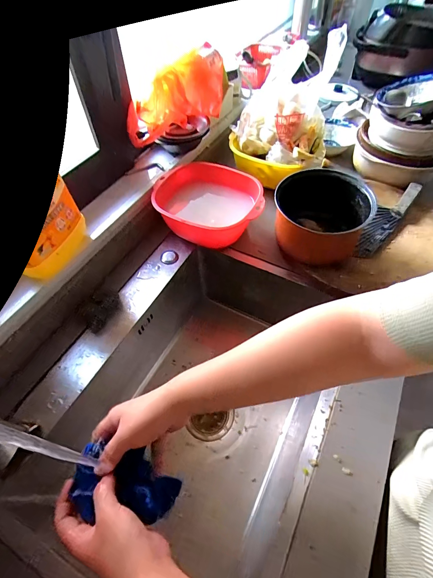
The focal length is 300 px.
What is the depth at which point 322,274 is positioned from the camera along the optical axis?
582 millimetres

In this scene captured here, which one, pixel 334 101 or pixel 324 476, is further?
pixel 334 101

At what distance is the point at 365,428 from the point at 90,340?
479 mm

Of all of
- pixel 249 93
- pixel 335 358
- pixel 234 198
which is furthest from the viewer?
pixel 249 93

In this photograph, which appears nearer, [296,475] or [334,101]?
[296,475]

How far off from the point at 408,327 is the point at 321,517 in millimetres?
316

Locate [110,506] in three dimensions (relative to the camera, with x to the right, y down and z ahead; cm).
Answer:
(-10.7, 21.9, 30.0)

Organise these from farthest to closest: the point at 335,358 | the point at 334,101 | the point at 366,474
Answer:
the point at 334,101 > the point at 366,474 > the point at 335,358

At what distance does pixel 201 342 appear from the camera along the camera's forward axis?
736 millimetres

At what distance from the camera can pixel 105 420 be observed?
0.365 metres

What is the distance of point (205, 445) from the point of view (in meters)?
0.607

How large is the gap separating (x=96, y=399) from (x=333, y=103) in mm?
1124

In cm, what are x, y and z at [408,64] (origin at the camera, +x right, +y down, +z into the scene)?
(66.0, -77.2, 103.3)

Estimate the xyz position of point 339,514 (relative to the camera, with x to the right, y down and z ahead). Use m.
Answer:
(0.164, 0.302, 0.397)

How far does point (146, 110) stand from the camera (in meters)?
0.640

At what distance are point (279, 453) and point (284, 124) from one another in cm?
70.4

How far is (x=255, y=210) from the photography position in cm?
60.2

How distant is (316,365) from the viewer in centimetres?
29.6

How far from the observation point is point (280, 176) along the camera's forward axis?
0.706m

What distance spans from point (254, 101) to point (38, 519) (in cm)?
84.6

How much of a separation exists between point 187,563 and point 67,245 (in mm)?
580

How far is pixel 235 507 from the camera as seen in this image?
55.6cm
